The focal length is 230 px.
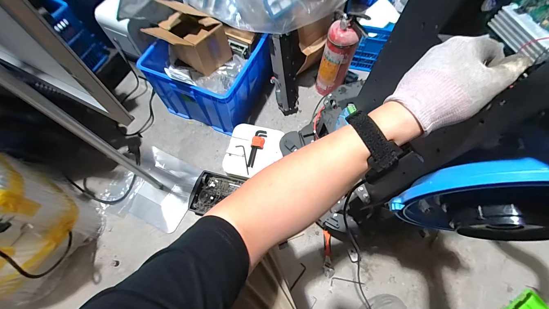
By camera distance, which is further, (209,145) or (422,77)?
(209,145)

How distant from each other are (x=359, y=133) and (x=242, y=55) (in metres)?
0.910

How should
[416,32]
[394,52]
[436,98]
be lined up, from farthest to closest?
[394,52] → [416,32] → [436,98]

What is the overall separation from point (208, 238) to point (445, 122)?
0.282 m

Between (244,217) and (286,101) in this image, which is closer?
(244,217)

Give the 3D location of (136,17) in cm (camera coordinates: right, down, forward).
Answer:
(-59.0, -58.3, 99.5)

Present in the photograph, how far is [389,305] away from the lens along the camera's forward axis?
79.5 cm

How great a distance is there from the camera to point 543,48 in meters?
0.231

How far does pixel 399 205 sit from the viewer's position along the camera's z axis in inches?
15.84

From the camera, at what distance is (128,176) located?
1017 mm

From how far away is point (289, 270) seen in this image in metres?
0.908

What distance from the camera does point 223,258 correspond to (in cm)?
24.4

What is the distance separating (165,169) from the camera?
41.53 inches

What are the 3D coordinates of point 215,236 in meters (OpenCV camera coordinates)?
(-0.067, 0.092, 0.263)

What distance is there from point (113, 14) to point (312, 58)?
86.9 centimetres

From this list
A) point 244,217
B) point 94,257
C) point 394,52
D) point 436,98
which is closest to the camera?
point 436,98

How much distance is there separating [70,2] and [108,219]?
875 mm

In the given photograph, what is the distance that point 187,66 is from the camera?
3.700ft

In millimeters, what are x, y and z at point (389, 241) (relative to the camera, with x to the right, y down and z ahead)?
(456, 345, 922)

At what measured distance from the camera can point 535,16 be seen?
0.248 metres

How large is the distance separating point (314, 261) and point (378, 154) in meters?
0.778

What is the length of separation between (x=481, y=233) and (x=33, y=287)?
4.323 feet
